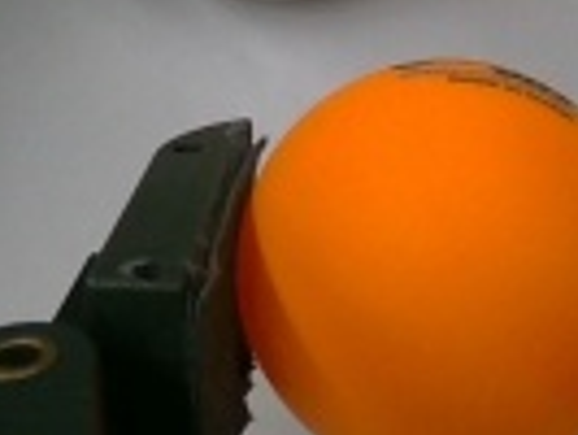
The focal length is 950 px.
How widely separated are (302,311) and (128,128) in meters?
0.122

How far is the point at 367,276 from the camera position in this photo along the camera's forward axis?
0.217 feet

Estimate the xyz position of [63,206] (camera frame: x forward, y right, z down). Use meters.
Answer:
(0.177, -0.041, -0.002)

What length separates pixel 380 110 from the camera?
0.231 ft

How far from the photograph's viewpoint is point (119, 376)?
0.212 ft

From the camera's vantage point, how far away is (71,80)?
192 millimetres

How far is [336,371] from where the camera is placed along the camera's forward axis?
0.068 meters

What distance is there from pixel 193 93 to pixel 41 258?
4.3 centimetres

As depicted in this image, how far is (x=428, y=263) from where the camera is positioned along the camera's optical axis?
2.56 inches

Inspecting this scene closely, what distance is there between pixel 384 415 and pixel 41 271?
11.5 centimetres

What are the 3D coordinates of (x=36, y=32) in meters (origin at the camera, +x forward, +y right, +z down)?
(0.200, -0.053, -0.039)

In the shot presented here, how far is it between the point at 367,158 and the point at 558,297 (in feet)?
0.054

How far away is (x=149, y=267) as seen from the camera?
0.065 m

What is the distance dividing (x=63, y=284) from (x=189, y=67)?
0.051 metres

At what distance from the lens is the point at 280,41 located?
191 mm

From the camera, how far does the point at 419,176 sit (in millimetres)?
66

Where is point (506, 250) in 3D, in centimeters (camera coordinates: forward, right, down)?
(6.5, 1.5, 0.2)
